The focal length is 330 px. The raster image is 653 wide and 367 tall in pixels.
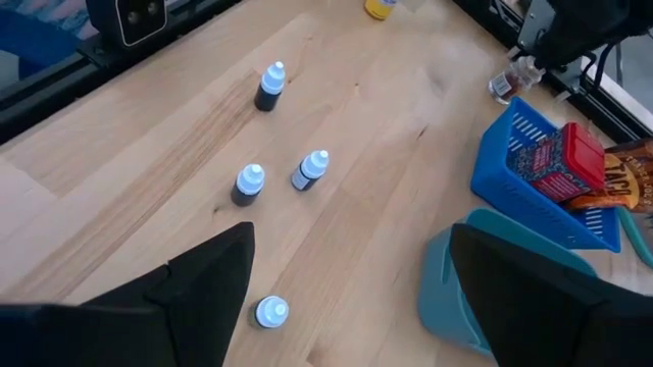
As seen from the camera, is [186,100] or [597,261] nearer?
[186,100]

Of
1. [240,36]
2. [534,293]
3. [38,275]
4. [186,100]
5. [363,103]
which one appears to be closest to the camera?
[534,293]

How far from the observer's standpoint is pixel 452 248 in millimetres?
107

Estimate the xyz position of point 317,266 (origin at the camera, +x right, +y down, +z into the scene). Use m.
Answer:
(-0.005, 0.065, 0.253)

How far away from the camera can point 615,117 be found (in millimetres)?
530

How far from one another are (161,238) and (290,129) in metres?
0.137

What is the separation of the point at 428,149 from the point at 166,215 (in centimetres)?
26.0

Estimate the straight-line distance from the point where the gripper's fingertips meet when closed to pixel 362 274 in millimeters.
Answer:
166

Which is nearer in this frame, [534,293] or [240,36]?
[534,293]

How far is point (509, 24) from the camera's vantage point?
0.503 meters

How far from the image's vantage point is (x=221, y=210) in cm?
24.1

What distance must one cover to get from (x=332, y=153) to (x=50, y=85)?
0.701 feet

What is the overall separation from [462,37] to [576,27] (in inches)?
6.62

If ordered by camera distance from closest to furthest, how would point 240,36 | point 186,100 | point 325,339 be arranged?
1. point 325,339
2. point 186,100
3. point 240,36

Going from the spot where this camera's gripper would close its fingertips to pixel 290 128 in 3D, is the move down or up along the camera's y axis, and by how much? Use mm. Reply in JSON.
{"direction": "up", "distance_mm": 65}

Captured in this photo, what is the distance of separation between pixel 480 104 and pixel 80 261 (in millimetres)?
444

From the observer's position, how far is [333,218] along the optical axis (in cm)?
27.5

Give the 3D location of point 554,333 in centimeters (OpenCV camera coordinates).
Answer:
(4.6, 3.0, 6.5)

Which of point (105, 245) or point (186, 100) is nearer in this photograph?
point (105, 245)

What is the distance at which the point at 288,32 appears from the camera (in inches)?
13.54

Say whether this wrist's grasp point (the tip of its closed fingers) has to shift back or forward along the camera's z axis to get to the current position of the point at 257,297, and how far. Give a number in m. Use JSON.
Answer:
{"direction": "forward", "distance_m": 0.117}

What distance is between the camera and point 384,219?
0.966ft

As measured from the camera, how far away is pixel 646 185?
0.316 metres

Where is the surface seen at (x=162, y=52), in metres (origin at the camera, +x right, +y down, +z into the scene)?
(-0.136, -0.108, 0.276)

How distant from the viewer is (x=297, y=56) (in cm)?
33.5

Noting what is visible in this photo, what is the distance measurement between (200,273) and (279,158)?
0.211m

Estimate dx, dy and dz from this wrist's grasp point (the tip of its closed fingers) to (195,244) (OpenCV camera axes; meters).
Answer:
(-0.098, 0.024, 0.116)
